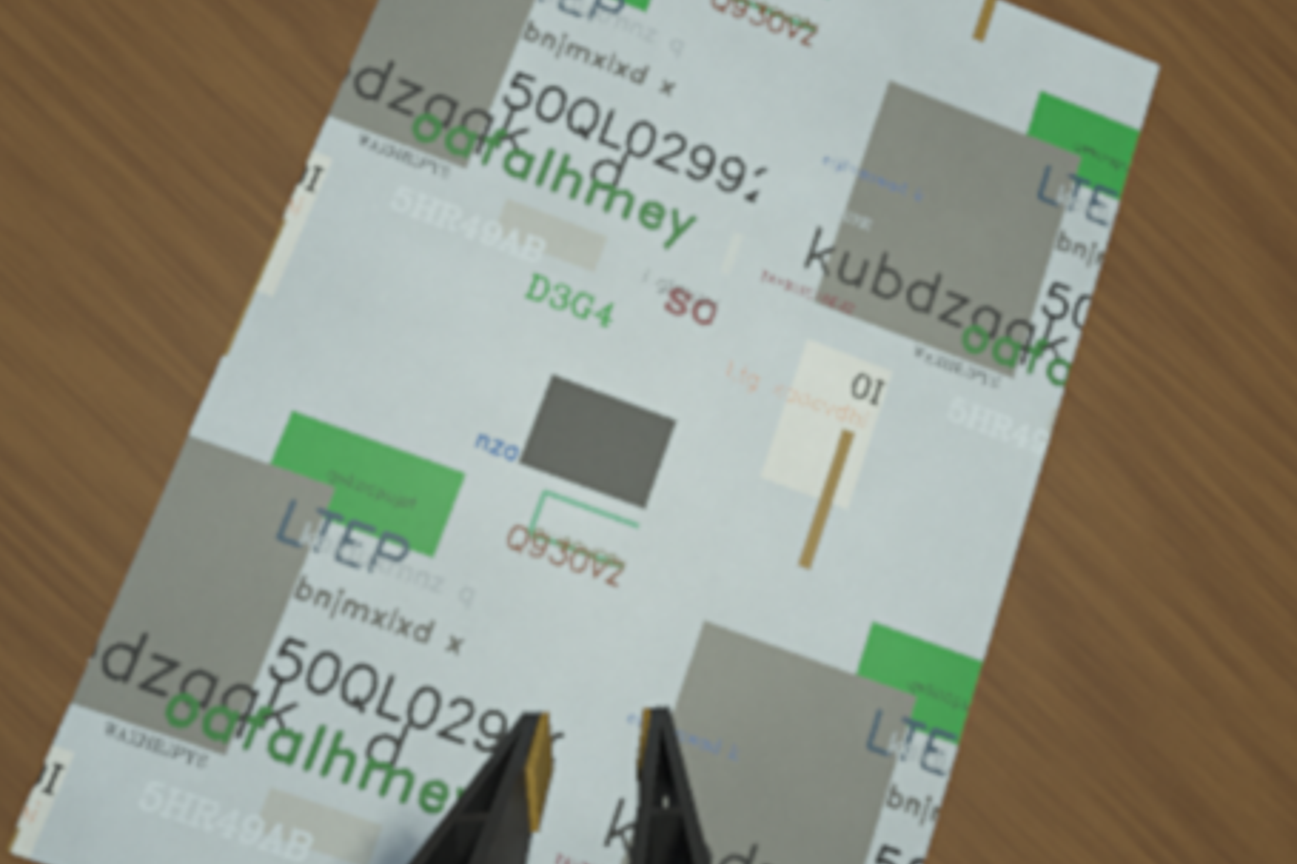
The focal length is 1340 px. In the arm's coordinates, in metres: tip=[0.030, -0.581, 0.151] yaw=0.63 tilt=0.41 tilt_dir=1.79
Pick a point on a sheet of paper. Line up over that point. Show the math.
Sheet of paper: at (614, 434)
Spot straight below the gripper: (553, 673)
Gap right in the image ≈ 0.016 m
Gap up in the image ≈ 0.060 m
Image right, in the arm's axes = (cos(yaw), sin(yaw)) = (cos(0.63), sin(0.63)) = (0.808, 0.589)
Image up, in the arm's axes = (-sin(yaw), cos(yaw)) = (-0.589, 0.808)
Move = gap right · image right + gap up · image up = 0.016 · (0.808, 0.589) + 0.060 · (-0.589, 0.808) = (-0.022, 0.058) m
Target = tip + move = (0.030, -0.581) + (-0.022, 0.058) = (0.008, -0.523) m
Length of the move = √((-0.022)² + 0.058²) = 0.062 m
Already lined up (within 0.02 m)? 0.062 ≥ 0.02, so no
